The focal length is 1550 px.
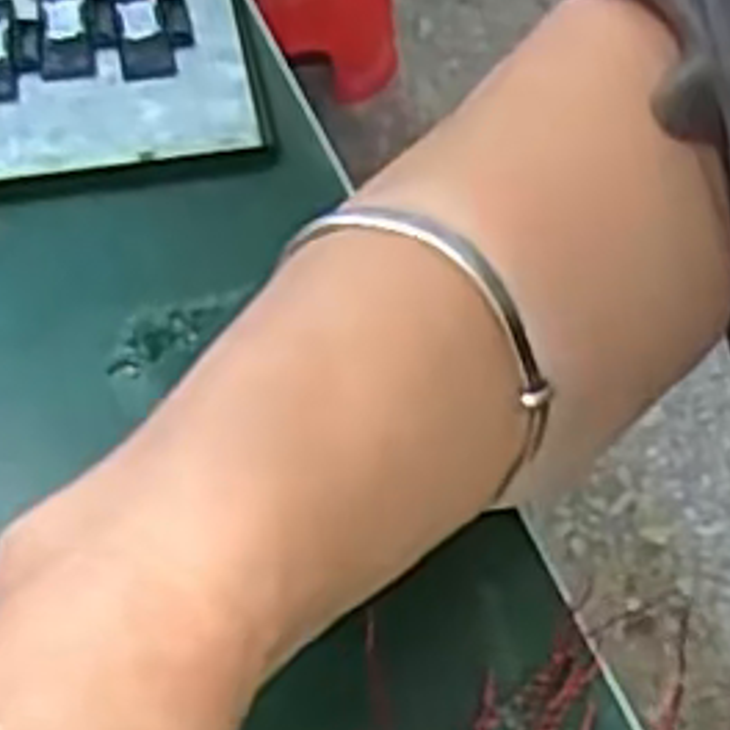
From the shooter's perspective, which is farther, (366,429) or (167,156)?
(167,156)

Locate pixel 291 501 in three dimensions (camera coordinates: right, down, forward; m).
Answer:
(-0.012, 0.022, 0.247)

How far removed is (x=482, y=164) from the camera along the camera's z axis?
1.053 feet

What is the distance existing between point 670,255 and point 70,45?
178 mm

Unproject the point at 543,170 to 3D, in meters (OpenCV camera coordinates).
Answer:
(0.035, -0.039, 0.323)

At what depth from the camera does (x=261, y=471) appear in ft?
0.812

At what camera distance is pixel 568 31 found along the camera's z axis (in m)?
0.346

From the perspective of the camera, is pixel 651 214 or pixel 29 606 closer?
pixel 29 606

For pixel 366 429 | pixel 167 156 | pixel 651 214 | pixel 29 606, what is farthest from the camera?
pixel 167 156

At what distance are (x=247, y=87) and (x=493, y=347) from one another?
14.9cm

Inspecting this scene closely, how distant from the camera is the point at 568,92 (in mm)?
333

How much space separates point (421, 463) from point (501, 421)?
0.084 feet

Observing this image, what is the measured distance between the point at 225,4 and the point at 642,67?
0.142m

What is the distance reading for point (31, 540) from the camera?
0.243 metres

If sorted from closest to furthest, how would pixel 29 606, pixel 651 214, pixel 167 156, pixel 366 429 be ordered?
pixel 29 606, pixel 366 429, pixel 651 214, pixel 167 156

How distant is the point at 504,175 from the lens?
1.045 feet

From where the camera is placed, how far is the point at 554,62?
0.338 m

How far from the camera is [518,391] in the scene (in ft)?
0.987

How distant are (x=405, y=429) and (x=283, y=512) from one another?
3.3 centimetres

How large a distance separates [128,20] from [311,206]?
0.077 meters

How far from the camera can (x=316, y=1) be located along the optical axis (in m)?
1.503

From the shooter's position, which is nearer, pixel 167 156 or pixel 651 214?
pixel 651 214

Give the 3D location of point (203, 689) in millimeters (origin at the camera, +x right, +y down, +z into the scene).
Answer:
(-23, 47, 220)
